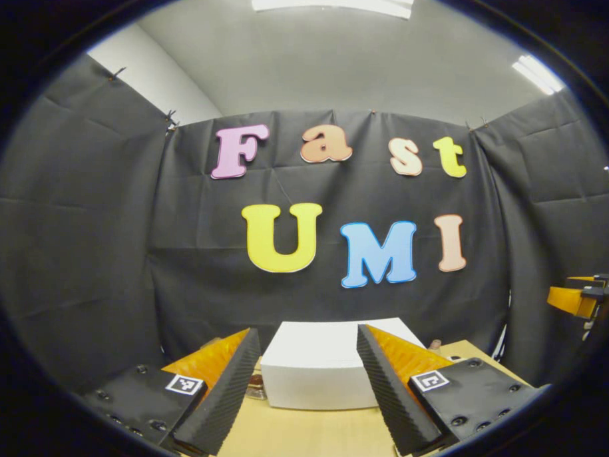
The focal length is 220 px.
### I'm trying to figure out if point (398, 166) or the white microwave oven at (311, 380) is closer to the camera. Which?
the white microwave oven at (311, 380)

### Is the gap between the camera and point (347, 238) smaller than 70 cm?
no

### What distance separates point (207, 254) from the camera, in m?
0.843 m

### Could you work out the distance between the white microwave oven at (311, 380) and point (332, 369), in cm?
6.6 cm

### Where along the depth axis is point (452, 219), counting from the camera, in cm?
91.7 cm

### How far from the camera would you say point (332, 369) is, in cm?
38.6 cm

